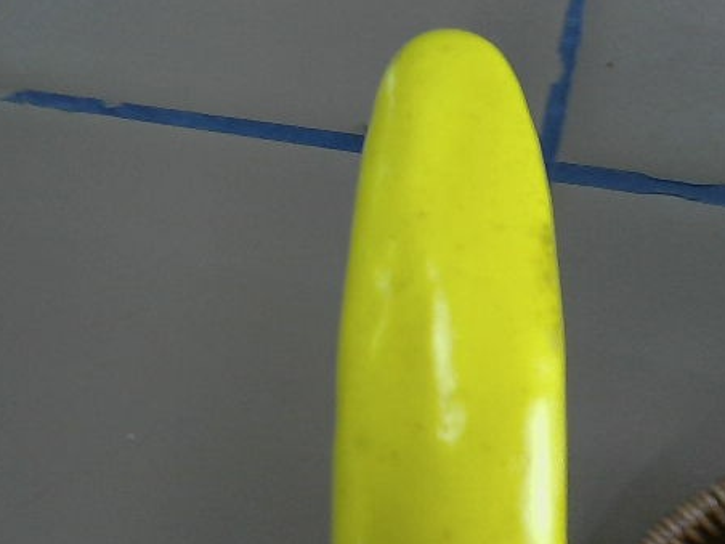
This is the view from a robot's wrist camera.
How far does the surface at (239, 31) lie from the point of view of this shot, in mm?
435 millimetres
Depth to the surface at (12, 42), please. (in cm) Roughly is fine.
49 centimetres
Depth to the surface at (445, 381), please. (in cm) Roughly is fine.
12 centimetres
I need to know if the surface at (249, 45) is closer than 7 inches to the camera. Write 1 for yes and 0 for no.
0
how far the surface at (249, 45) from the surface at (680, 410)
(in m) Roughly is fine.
0.30 metres
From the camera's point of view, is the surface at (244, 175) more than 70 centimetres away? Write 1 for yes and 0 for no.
0
